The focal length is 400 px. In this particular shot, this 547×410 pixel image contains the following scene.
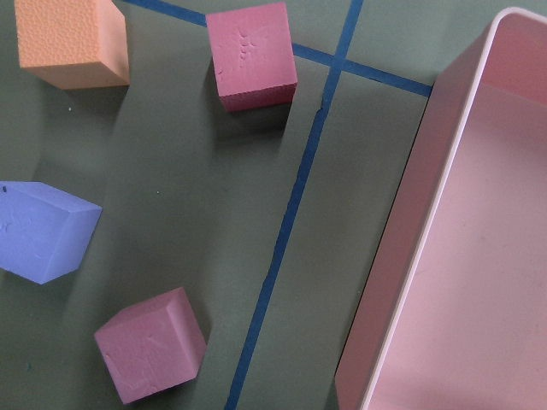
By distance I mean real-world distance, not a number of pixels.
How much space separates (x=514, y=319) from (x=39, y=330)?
1.423ft

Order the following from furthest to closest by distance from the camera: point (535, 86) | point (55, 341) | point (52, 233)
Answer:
1. point (55, 341)
2. point (535, 86)
3. point (52, 233)

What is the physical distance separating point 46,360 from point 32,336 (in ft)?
0.084

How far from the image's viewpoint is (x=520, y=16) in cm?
26.0

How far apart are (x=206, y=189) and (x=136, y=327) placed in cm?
12.8

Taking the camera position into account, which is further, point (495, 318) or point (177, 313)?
point (495, 318)

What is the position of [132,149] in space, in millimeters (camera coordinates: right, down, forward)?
(-126, -49, 352)

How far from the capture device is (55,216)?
296 mm

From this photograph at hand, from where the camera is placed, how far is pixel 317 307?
1.180 ft

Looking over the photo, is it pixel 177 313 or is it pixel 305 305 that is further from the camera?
pixel 305 305

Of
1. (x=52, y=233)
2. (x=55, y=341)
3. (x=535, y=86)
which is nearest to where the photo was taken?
(x=52, y=233)

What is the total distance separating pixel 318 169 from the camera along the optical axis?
1.167ft

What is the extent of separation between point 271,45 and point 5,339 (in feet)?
1.139

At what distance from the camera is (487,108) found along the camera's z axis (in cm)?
35.5

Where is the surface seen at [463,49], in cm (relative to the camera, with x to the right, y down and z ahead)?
(17.0, -13.9, 35.4)

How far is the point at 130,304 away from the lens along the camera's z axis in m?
0.357

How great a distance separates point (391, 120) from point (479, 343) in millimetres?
220

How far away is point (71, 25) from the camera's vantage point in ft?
0.947

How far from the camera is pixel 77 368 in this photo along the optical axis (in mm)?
359

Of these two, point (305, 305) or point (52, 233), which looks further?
point (305, 305)

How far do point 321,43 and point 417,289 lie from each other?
0.781ft

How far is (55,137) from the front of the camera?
0.351 m

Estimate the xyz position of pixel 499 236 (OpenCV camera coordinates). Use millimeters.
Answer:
(205, 30, 359)
